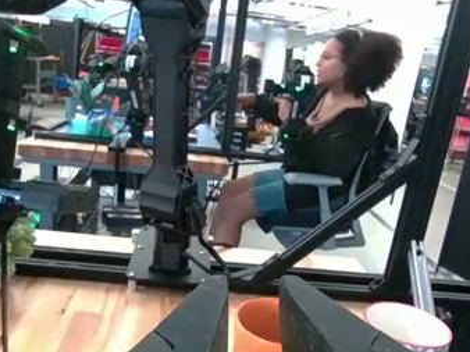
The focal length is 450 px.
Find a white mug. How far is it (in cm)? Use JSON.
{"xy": [408, 324], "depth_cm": 45.9}
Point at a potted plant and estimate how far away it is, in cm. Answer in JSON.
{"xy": [18, 240], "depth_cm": 57.7}
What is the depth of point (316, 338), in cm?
7.7
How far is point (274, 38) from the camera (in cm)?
411.3
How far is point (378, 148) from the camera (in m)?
2.043
